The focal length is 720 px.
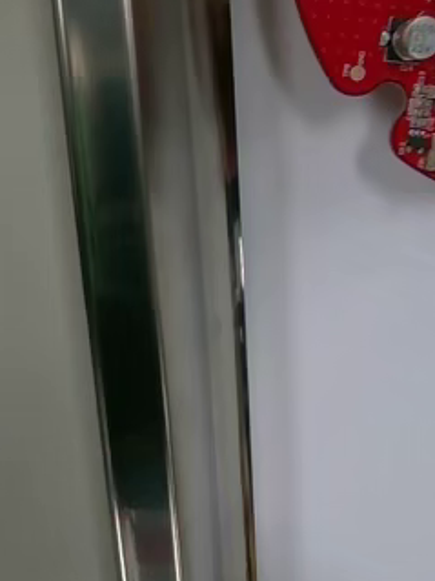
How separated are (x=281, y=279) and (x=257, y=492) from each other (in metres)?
0.046

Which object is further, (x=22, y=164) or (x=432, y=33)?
(x=22, y=164)

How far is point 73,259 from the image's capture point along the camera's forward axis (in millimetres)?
143

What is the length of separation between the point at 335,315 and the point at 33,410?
6.7 cm

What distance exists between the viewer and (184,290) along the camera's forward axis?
0.381 feet

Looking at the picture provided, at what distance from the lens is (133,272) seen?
107 mm

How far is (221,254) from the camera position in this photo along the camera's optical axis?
0.423 feet

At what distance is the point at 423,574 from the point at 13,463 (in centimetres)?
9.1

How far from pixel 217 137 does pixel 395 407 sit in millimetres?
63

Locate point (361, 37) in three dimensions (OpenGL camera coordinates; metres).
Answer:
(0.022, 0.039, -0.113)

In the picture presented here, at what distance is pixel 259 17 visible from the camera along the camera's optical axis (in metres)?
0.127

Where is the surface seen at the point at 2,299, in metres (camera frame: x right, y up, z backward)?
(-0.044, -0.002, -0.145)

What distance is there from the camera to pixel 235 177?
0.433ft

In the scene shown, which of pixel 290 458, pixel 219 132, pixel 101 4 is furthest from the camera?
pixel 290 458

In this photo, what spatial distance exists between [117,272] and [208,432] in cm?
3.9

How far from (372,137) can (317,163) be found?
11 millimetres

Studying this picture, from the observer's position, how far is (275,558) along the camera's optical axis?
0.504 ft

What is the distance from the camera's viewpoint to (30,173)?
138 mm

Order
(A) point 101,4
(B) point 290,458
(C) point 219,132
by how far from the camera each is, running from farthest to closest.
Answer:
(B) point 290,458 > (C) point 219,132 > (A) point 101,4

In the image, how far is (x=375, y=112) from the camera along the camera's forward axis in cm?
13.0

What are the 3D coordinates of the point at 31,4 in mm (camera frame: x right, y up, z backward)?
(-34, 52, -130)

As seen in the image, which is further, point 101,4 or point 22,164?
point 22,164

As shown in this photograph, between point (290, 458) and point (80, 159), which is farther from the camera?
point (290, 458)
